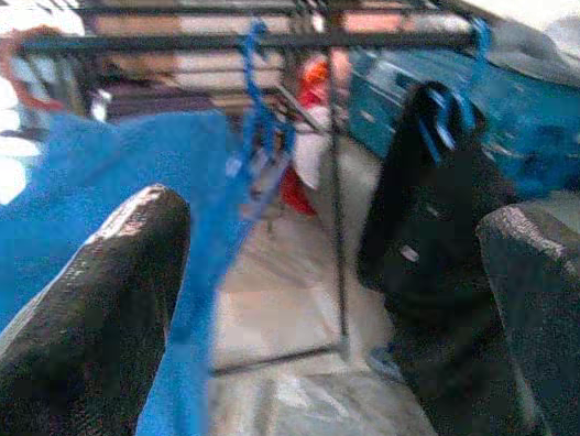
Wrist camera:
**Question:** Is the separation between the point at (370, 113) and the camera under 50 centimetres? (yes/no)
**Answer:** No.

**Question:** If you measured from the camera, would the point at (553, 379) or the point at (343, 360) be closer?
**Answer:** The point at (553, 379).

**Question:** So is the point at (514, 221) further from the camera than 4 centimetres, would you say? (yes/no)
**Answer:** Yes.

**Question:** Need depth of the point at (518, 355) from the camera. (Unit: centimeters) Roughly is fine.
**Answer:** 9 centimetres.

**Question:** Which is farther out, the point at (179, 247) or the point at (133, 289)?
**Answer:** The point at (179, 247).

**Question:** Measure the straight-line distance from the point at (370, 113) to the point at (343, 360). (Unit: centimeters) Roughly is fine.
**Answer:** 60 centimetres.

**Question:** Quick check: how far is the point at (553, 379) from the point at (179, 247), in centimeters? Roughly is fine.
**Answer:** 7 centimetres.

